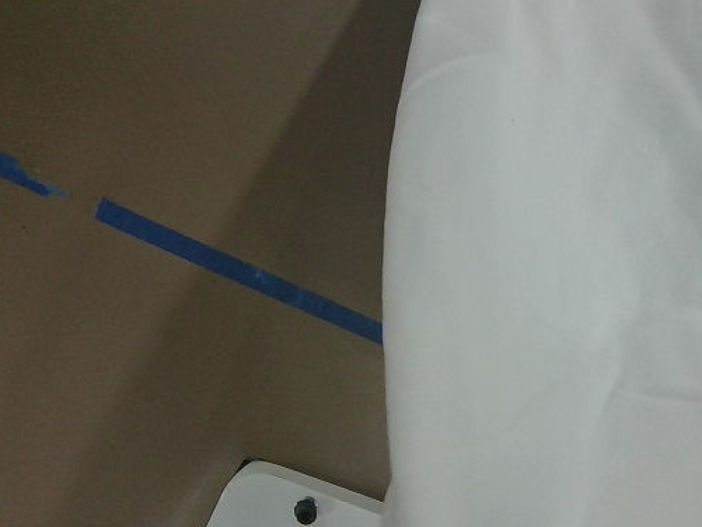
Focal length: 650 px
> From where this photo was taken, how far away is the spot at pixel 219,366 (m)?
0.300 metres
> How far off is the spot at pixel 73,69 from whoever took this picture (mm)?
284 millimetres
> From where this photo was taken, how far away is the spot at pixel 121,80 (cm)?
28.6 centimetres
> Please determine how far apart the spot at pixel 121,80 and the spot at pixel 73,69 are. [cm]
2.0 centimetres
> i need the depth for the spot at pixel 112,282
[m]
0.293 metres
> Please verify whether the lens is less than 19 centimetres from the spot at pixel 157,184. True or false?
False
